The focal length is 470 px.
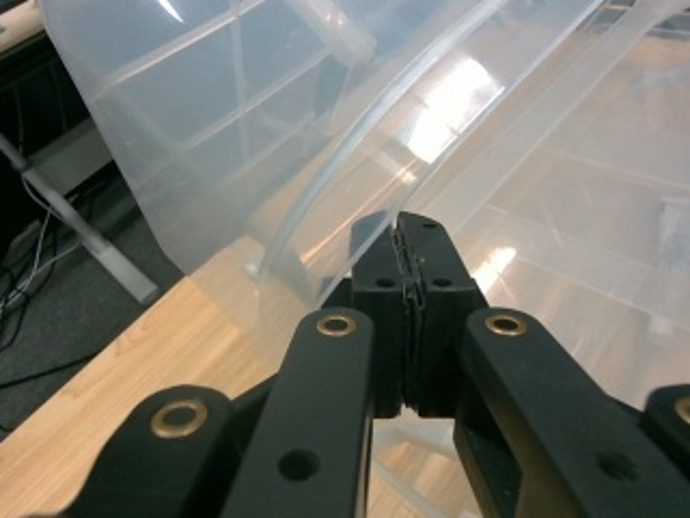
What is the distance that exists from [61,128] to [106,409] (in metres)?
1.608

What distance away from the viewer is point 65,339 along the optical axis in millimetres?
1422

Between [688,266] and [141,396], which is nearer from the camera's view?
[688,266]

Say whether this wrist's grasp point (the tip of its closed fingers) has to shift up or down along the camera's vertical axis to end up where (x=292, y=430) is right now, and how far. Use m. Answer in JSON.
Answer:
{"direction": "down", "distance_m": 0.019}

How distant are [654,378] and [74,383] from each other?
44.0 centimetres

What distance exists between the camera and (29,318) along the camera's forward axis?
1.526m

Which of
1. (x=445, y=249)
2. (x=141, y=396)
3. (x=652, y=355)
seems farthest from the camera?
(x=141, y=396)

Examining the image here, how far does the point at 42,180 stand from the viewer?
1.397m

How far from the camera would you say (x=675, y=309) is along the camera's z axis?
301 millimetres

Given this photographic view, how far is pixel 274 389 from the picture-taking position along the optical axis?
2.50 inches

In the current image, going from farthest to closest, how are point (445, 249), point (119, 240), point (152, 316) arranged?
point (119, 240), point (152, 316), point (445, 249)

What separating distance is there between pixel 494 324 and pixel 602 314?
26.9 centimetres

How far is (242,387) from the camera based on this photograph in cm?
35.5

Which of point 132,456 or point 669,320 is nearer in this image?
point 132,456

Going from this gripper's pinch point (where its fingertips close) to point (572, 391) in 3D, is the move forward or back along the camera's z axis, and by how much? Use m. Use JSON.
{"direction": "back", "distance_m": 0.050}

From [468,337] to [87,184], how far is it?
7.008 feet

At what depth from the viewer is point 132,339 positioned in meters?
0.419

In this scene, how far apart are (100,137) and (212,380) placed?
1.422 metres

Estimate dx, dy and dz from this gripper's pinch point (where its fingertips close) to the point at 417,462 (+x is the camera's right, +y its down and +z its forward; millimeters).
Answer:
(31, 122, 172)

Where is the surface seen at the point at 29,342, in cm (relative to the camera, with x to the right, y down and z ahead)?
(-97.1, 25.6, 145.7)

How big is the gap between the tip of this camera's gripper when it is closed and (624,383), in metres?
0.240

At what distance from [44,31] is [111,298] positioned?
0.821 m

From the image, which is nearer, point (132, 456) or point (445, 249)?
point (132, 456)

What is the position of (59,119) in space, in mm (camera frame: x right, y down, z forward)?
(-991, -483, 1642)

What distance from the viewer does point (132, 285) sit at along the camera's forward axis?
4.774 feet

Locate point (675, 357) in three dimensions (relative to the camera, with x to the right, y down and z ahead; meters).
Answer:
(0.206, 0.061, 0.283)

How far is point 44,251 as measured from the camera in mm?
1746
